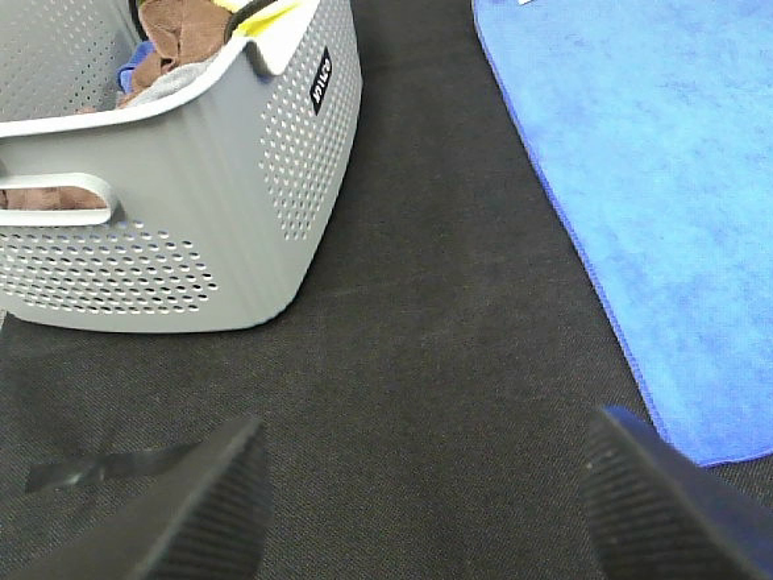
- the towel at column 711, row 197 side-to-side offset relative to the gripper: Right by 22 centimeters
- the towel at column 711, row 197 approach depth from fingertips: 38 centimeters
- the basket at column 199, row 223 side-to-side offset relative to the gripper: Left by 12 centimeters
